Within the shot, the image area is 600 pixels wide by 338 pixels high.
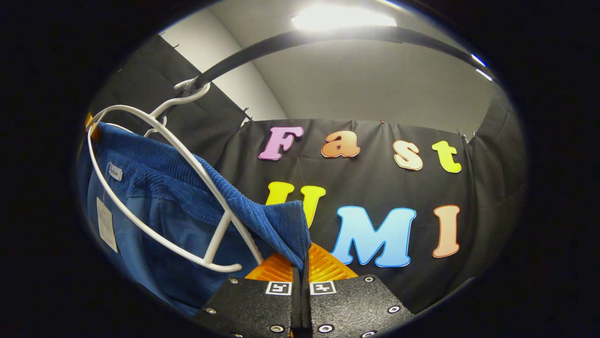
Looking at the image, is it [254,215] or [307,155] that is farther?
[307,155]

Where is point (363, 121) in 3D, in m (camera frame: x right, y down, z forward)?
(0.429, -0.397, 0.925)

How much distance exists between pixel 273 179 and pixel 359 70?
6.834 feet

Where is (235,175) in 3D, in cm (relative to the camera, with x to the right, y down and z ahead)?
(-44.3, 2.1, 94.6)

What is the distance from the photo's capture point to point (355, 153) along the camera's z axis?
79.8 centimetres

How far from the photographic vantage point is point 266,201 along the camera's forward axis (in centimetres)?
79.5

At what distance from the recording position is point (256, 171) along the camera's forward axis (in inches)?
36.36

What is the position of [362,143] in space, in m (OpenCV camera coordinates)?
(0.365, -0.196, 0.825)

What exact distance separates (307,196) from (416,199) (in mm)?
542

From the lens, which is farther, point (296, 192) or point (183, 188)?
point (296, 192)

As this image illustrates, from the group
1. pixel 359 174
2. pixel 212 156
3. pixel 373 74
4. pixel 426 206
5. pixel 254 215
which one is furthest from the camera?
pixel 373 74

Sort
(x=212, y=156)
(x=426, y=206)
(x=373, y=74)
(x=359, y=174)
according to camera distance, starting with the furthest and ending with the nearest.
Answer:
(x=373, y=74) → (x=212, y=156) → (x=359, y=174) → (x=426, y=206)

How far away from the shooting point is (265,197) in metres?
0.81

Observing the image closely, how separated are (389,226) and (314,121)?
88.9 centimetres

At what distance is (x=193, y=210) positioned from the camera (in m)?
0.14

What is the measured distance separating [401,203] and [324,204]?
37.1 centimetres

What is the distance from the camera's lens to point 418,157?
65.2 centimetres

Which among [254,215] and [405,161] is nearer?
[254,215]

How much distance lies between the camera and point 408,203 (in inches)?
21.53

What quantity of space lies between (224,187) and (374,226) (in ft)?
2.04

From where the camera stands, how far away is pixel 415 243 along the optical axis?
420 mm

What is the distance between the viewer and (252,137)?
3.598 feet

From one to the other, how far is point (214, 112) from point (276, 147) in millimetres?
673
